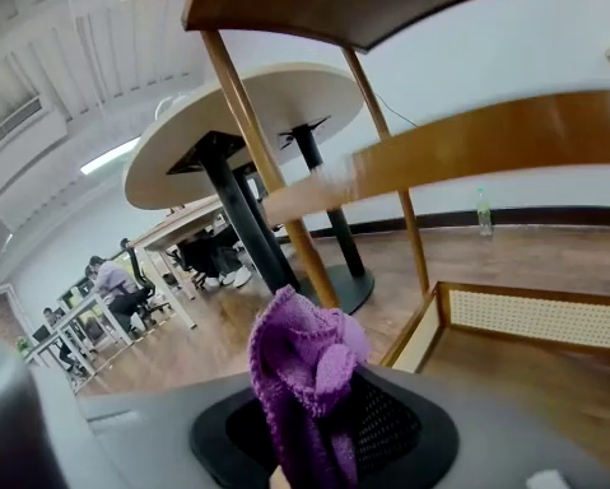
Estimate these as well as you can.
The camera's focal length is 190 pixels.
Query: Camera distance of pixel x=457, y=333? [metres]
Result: roughly 0.315 metres
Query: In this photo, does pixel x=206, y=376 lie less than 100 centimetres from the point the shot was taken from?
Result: yes
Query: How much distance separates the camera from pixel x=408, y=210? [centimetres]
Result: roughly 30.8 centimetres
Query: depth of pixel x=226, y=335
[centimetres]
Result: roughly 92.8 centimetres
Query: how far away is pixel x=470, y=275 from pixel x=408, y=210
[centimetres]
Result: roughly 48.1 centimetres
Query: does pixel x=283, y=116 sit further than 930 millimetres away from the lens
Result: no
